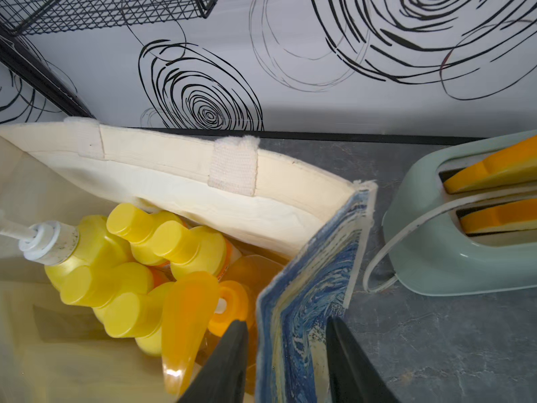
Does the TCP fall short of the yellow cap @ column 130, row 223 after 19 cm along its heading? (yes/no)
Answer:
No
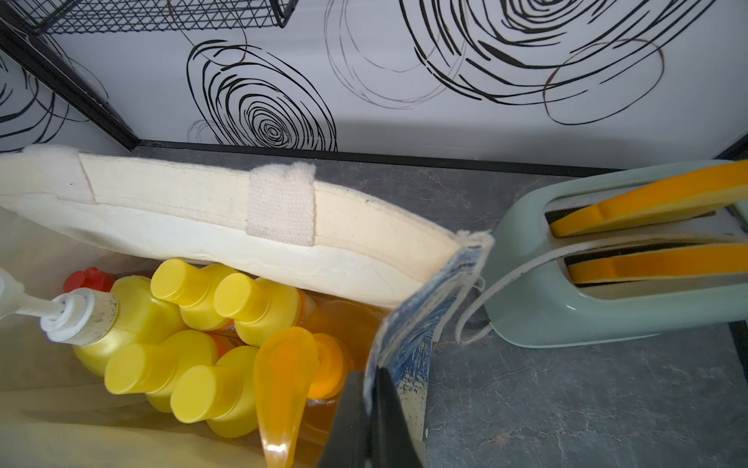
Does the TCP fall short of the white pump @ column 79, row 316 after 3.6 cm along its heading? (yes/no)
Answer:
Yes
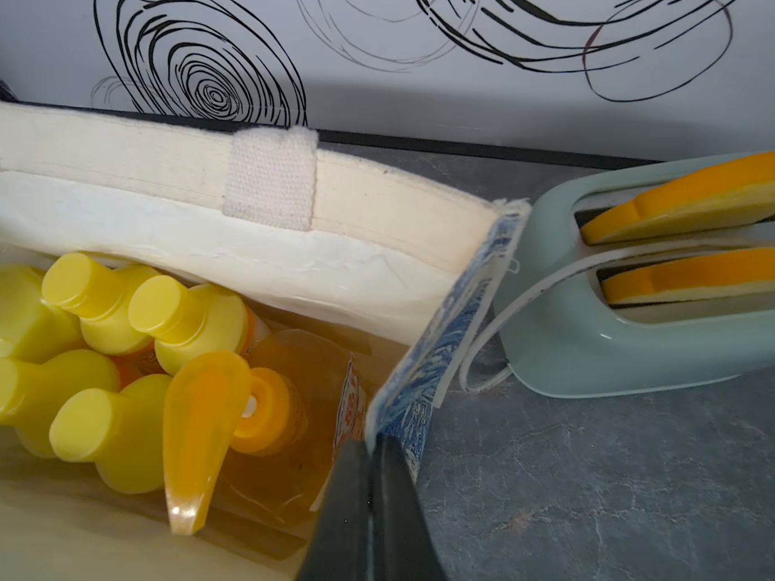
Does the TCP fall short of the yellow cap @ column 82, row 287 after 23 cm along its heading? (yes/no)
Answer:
No
